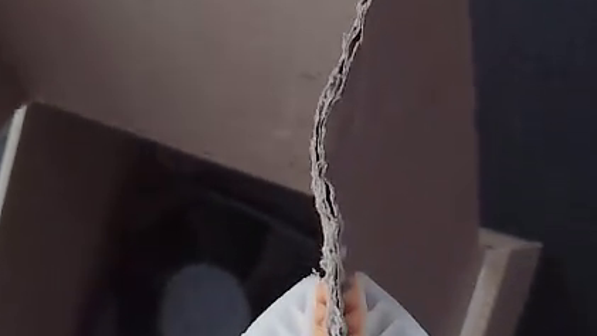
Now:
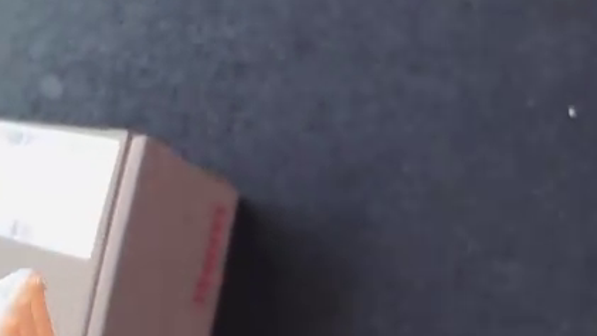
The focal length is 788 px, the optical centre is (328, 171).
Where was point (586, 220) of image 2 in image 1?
out of view
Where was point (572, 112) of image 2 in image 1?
out of view
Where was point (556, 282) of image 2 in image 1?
out of view
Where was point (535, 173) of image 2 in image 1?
out of view
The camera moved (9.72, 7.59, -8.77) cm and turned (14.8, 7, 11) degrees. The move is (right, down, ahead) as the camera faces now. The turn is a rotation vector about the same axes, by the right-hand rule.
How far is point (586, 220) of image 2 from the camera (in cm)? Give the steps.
Match in image 1: out of view, so can't triangulate
Estimated depth ~ 30.6 cm
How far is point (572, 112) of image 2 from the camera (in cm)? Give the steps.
Match in image 1: out of view, so can't triangulate
Estimated depth ~ 32.1 cm
